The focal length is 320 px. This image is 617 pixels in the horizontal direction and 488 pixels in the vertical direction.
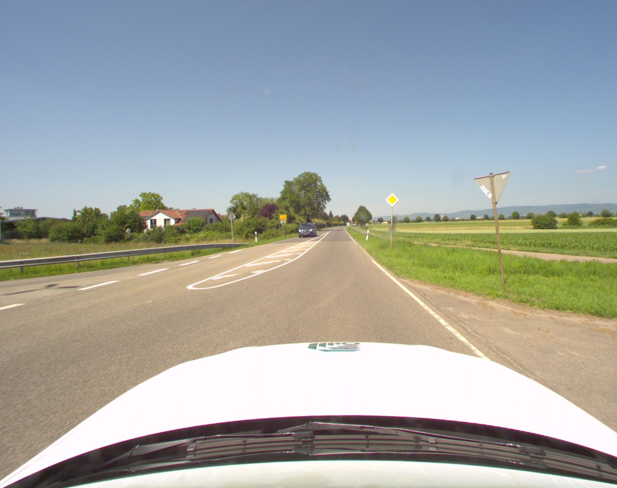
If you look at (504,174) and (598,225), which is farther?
(598,225)

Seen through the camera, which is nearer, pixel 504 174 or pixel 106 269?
pixel 504 174

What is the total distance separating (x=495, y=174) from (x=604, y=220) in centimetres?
8527

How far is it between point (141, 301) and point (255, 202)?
57.5 metres

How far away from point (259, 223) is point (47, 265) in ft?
110

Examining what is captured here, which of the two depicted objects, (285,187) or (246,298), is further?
(285,187)

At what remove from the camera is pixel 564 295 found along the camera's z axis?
20.8 feet

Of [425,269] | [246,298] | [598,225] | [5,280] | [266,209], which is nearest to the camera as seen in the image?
[246,298]

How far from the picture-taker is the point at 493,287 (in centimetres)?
700

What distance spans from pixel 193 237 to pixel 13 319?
2036 inches

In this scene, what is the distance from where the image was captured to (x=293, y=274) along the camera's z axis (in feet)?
32.2

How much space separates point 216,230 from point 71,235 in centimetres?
2773

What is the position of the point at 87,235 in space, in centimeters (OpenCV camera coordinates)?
(-4285, -175, 6541)

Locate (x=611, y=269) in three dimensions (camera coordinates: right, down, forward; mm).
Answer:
(9865, 829, 9794)

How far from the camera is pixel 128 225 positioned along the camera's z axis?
62181mm

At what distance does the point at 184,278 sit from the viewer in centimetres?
1055

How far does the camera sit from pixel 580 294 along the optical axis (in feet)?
21.9

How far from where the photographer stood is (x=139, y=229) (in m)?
63.2

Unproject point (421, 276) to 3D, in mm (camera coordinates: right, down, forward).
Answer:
(3089, 853, 8565)

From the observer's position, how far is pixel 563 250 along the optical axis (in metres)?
17.4

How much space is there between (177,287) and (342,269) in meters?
5.05

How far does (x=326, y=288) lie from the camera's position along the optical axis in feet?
24.6

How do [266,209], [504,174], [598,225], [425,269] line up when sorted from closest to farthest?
1. [504,174]
2. [425,269]
3. [266,209]
4. [598,225]
